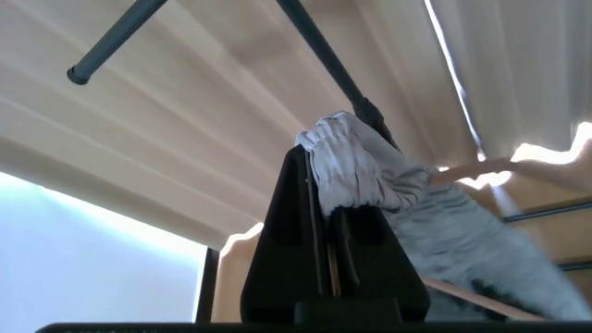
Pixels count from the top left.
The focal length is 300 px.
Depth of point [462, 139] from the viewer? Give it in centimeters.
The camera is 91.3 centimeters from point [462, 139].
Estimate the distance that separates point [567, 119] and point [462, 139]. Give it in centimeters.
Roughly 26.5 centimeters in a straight line.
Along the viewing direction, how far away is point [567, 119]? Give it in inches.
About 32.5 inches.
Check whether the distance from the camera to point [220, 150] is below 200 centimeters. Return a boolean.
true
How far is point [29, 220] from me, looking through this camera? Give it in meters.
About 1.003 meters.
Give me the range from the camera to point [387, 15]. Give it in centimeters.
60.9 centimeters or so.
